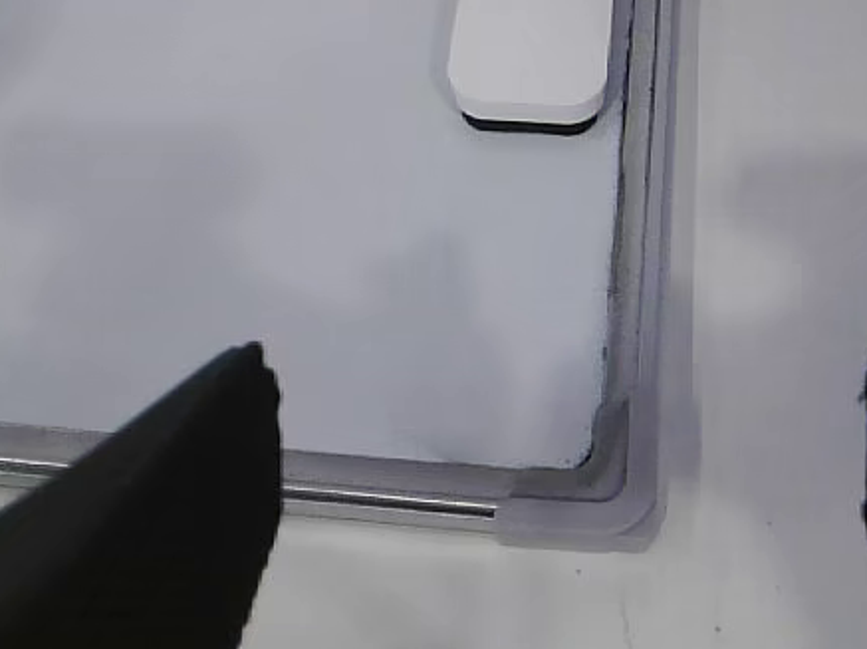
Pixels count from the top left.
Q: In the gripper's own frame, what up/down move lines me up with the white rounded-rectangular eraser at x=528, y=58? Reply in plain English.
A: The TCP, moving up or down in the tool frame to center on the white rounded-rectangular eraser at x=528, y=58, needs to go 3.1cm down.
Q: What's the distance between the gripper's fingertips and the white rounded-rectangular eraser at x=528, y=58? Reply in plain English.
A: The straight-line distance between the gripper tips and the white rounded-rectangular eraser at x=528, y=58 is 26.4cm.
